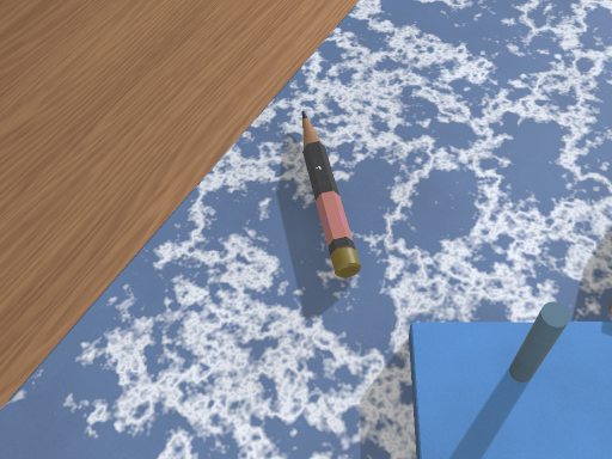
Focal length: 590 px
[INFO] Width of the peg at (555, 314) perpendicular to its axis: 0.3 in
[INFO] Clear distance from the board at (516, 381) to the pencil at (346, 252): 1.2 in
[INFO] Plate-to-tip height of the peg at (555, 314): 1.7 in
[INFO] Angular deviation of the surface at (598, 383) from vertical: 90 degrees
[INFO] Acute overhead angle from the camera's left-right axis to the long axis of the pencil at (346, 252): 78 degrees
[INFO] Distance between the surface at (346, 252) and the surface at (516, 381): 3.0 in
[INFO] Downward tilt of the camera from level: 56 degrees
